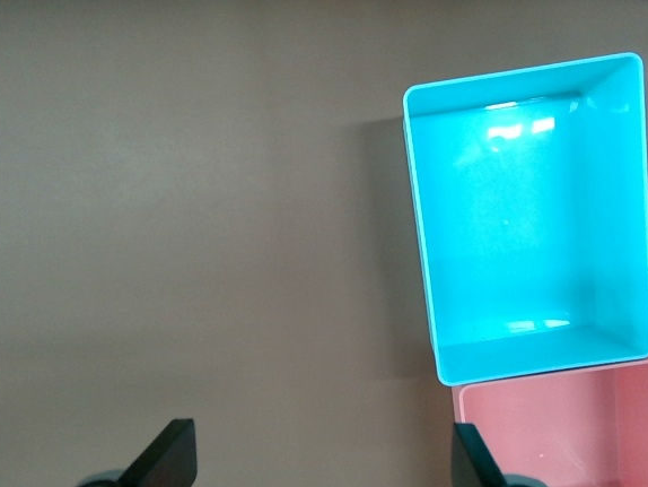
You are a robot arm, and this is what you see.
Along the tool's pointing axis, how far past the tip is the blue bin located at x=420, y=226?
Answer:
Approximately 305 mm
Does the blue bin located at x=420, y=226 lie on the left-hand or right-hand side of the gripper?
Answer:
Right
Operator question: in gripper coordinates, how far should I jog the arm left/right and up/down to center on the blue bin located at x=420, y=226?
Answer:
81 mm right / 74 mm up
